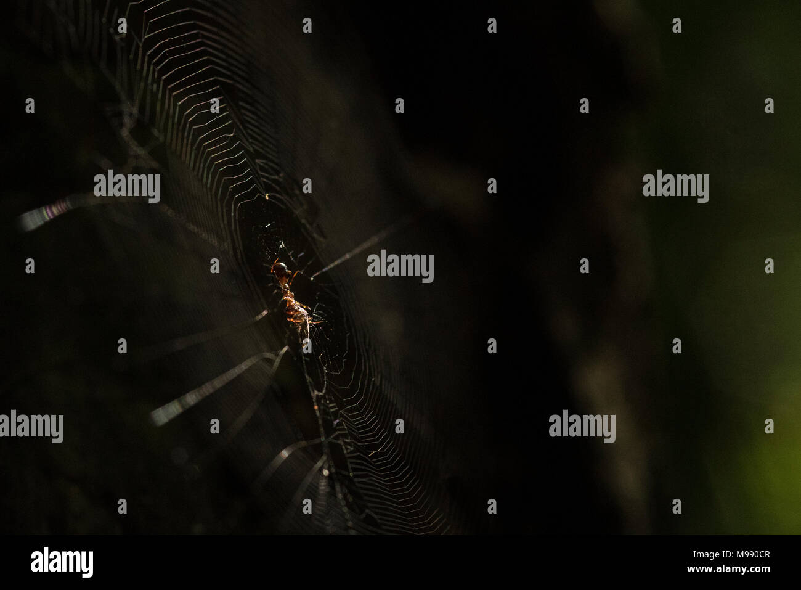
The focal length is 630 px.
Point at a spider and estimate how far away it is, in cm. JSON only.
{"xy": [289, 298], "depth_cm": 10.6}
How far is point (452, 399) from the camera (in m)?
0.09
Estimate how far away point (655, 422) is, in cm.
9.1
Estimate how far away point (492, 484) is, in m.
0.09
